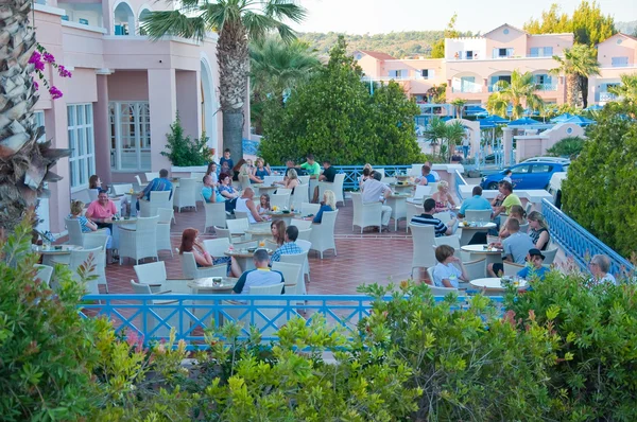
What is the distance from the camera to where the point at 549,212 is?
13469 mm

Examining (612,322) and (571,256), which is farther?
(571,256)

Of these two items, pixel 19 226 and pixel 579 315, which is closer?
pixel 19 226

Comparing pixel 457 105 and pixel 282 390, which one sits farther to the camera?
pixel 457 105

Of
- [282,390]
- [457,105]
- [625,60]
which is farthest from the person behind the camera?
[625,60]

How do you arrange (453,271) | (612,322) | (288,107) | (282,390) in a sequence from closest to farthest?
(282,390) < (612,322) < (453,271) < (288,107)

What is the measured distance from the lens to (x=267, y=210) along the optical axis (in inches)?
587

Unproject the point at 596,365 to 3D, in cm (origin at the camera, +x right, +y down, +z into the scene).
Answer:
(195, 109, 611)

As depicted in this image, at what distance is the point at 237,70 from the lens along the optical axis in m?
23.5

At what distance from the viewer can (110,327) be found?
5008 mm

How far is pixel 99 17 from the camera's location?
2650 cm

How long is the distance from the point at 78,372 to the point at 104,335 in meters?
1.09

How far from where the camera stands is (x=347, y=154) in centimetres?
2230

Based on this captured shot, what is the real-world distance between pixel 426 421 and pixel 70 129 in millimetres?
14908

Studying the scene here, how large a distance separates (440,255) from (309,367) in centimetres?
463

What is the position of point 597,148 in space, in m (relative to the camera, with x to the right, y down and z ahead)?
(3.87, -0.86, 12.05)

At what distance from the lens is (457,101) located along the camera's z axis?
6081 cm

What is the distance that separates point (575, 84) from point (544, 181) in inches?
1650

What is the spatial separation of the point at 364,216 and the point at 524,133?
26.9 meters

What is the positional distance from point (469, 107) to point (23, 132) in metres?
62.4

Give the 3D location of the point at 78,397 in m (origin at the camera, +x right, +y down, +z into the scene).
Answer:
(-1.00, 0.77, 3.60)

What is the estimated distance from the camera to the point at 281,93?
128ft

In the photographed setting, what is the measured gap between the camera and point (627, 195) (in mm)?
10578
